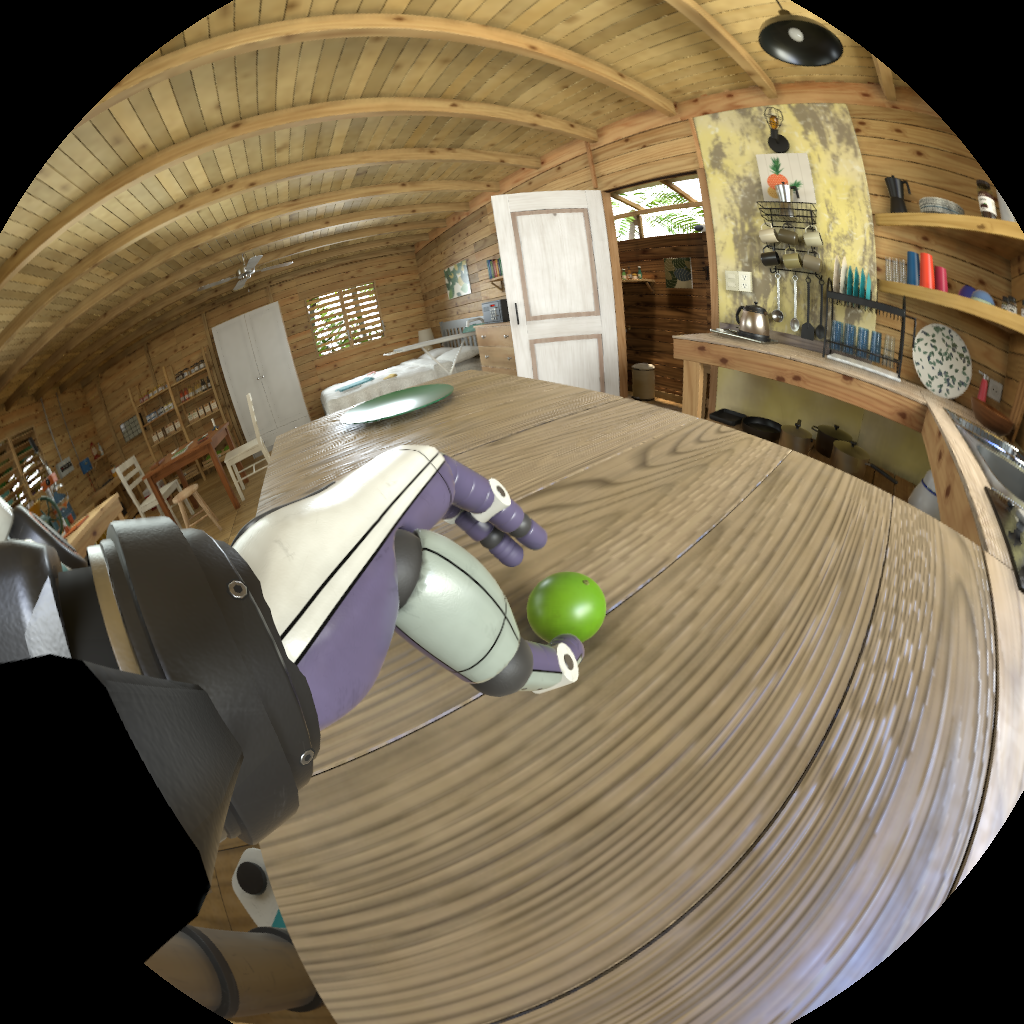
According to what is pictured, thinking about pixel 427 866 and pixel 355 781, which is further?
pixel 355 781

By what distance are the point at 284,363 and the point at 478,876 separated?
526.4cm

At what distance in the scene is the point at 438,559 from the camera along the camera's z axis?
8.3 centimetres

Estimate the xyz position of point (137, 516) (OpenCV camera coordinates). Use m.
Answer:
(-6.097, 0.073, 3.369)

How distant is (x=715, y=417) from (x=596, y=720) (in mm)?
1974

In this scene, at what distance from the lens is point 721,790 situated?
0.101 m

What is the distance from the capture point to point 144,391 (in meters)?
2.949

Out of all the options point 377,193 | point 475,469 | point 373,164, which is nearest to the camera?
point 475,469

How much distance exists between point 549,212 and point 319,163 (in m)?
1.624

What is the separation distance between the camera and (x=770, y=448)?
14.03 inches

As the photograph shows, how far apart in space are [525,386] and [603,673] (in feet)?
2.145

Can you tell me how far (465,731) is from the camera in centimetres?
15.1

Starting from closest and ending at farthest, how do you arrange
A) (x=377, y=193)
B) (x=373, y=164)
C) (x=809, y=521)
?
1. (x=809, y=521)
2. (x=373, y=164)
3. (x=377, y=193)

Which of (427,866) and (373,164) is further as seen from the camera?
(373,164)

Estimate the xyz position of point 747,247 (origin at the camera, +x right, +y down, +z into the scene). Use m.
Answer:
(1.268, -1.424, 1.203)

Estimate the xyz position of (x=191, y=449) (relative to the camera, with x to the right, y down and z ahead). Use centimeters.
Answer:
(-287.0, -56.0, 218.3)

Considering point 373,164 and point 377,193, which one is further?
point 377,193

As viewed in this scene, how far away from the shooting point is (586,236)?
6.228 ft

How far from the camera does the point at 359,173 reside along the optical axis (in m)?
1.600

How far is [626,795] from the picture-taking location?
0.112 m

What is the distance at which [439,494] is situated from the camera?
0.360 feet

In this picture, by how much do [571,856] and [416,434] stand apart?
0.554 meters

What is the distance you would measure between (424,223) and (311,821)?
5.038 metres
